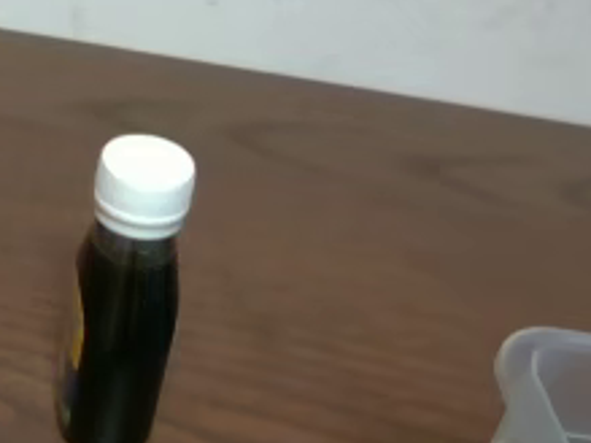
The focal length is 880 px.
distant one of the dark bottle near (122, 339), point (255, 85):
Point (255, 85).
d(the dark bottle near (122, 339), point (255, 85)):
35 centimetres.
range to point (376, 301):
43 centimetres.
point (93, 136) depth:
49 centimetres.
depth reading for point (120, 76):
57 centimetres.
camera range to point (238, 411):
34 centimetres.
camera-to-point (532, 14) distance:
62 centimetres.
range to point (103, 271):
27 centimetres.
